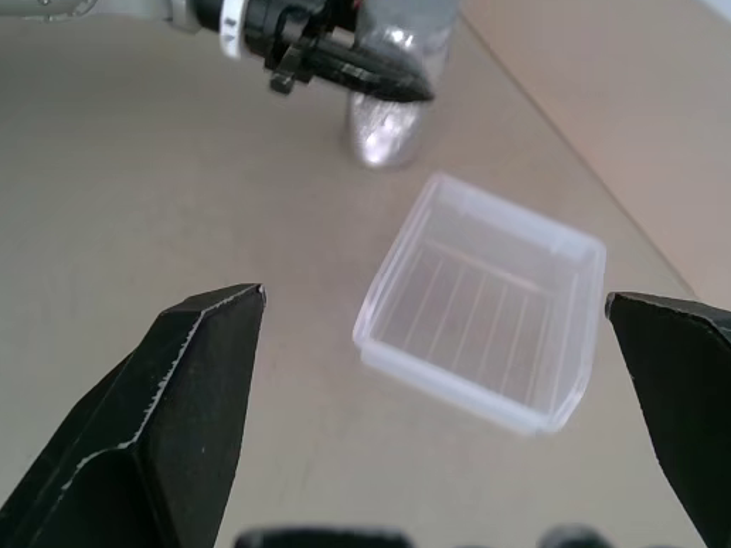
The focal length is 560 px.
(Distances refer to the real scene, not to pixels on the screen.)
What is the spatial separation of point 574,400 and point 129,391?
0.22m

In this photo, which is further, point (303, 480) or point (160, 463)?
point (303, 480)

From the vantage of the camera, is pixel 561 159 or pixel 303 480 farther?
pixel 561 159

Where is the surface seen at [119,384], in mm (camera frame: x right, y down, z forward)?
(-28, 13, 66)

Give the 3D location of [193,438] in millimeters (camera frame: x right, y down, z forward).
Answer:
(-21, 21, 72)

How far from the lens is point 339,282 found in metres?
0.30

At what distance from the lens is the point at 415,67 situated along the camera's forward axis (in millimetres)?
300

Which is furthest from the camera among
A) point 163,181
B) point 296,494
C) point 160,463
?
point 163,181

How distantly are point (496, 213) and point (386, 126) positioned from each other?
8.7cm

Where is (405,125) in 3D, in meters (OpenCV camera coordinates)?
(0.025, -0.090, 0.334)

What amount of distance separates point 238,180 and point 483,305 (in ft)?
0.52

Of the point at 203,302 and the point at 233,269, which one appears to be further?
the point at 233,269

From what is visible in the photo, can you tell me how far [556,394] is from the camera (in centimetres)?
26.2

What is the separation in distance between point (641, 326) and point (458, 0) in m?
0.26

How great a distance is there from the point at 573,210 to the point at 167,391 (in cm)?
36.1

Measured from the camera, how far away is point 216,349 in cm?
7.9

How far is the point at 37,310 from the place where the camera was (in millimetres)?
258

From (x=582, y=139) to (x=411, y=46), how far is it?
0.21m

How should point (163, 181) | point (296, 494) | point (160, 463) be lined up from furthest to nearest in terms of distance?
point (163, 181), point (296, 494), point (160, 463)

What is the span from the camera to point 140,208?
0.993 feet

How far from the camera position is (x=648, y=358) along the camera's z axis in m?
0.09

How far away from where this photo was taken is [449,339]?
0.953 ft

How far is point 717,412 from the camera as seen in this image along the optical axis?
7.1 cm
